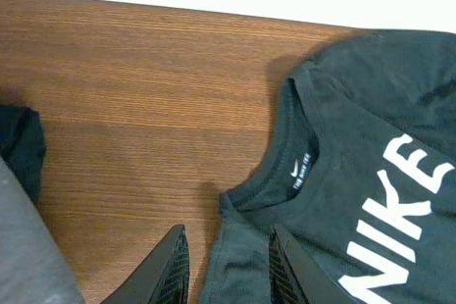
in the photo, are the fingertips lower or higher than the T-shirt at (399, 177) lower
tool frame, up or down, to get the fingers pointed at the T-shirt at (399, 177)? down
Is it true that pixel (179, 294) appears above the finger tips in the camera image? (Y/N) N
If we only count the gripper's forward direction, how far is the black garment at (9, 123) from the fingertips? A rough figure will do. approx. 195 mm
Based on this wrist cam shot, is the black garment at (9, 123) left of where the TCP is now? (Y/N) Y
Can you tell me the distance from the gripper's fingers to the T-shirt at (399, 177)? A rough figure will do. approx. 372 mm
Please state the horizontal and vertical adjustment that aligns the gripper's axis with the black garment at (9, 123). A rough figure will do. left by 207 mm, down by 53 mm
